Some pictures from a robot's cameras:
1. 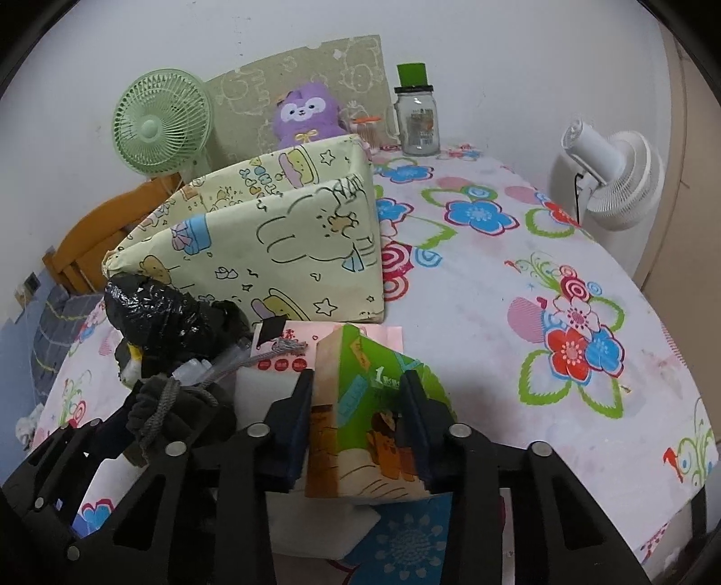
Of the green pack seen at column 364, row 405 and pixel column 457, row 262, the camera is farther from pixel column 457, row 262.
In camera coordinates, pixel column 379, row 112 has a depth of 50 centimetres.
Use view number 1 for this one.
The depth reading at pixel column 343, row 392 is 9 centimetres.
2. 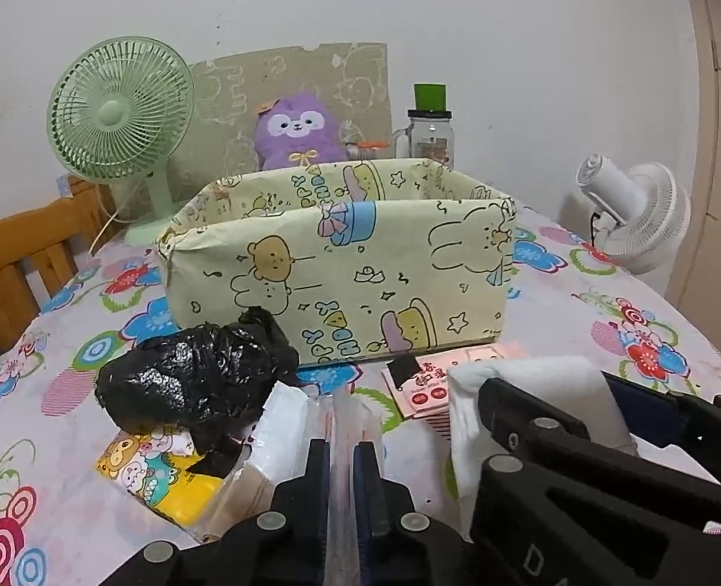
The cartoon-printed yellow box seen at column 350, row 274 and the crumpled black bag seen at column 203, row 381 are 9 centimetres apart.
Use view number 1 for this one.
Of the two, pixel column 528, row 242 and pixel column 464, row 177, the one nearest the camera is pixel column 528, row 242.
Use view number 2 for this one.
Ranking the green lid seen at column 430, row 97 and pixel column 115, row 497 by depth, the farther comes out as the green lid seen at column 430, row 97.
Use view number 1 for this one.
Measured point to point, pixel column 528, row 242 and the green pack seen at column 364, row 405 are 22 centimetres apart.
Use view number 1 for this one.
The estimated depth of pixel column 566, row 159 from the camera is 53 centimetres.
